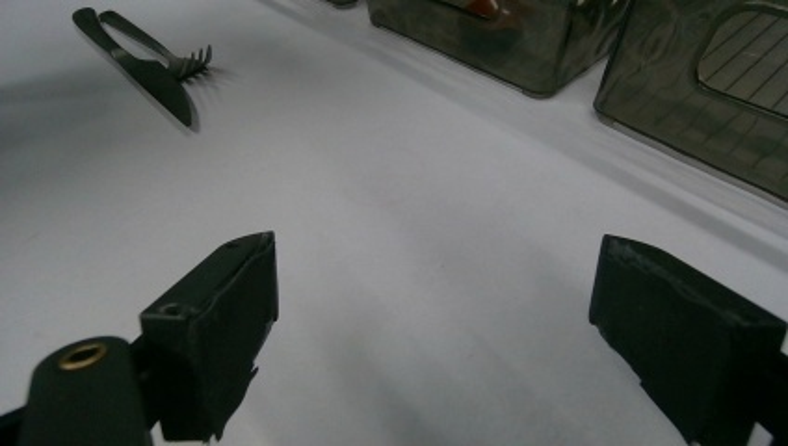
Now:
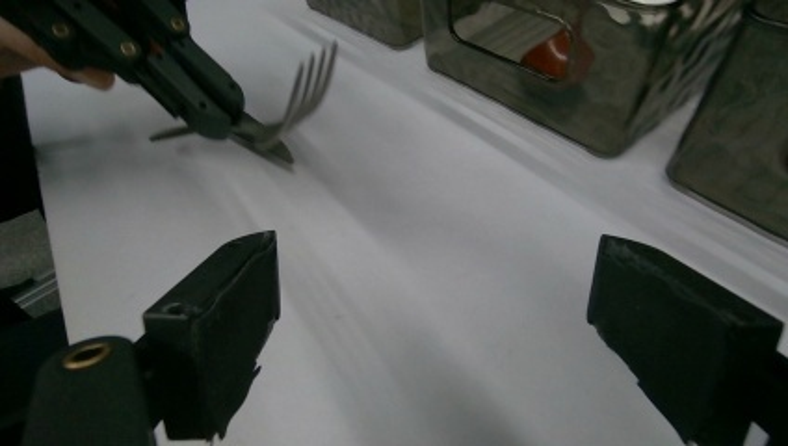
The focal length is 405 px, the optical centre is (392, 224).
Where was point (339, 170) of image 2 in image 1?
[277, 115]
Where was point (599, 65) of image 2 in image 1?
[529, 0]
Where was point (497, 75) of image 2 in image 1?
[436, 22]
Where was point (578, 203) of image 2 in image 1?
[513, 138]
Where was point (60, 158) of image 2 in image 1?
out of view
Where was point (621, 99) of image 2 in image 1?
[551, 34]
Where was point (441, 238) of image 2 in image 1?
[378, 173]
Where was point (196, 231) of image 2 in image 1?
[120, 176]
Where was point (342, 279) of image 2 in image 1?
[276, 213]
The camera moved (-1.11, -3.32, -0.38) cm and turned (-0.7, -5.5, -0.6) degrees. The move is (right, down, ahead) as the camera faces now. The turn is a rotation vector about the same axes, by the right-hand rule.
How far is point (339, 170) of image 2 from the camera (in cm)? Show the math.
Same point in image 1: (277, 115)
Lens distortion: small
With the camera's turn undone = (277, 115) rotated by (0.7, 5.5, 0.6) degrees = (319, 111)
Disparity in y = 111 - 170 = -59 px
Pixels from centre = 111 - 224 = -113 px
Depth = (focal length · move down - pixels from centre · move ahead) / disparity = (405 · (-3.32) - (-113) · (-0.38)) / (-59) = (-1344.6 - 42.94) / (-59) = -1387.54 / (-59) = 23.5 cm
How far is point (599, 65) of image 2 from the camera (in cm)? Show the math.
Same point in image 1: (529, 0)
Lens distortion: small
With the camera's turn undone = (529, 0) rotated by (0.7, 5.5, 0.6) degrees = (578, -14)
Disparity in y = -14 - 65 = -79 px
Pixels from centre = -14 - 224 = -238 px
Depth = (focal length · move down - pixels from centre · move ahead) / disparity = (405 · (-3.32) - (-238) · (-0.38)) / (-79) = (-1344.6 - 90.44) / (-79) = -1435.04 / (-79) = 18.2 cm
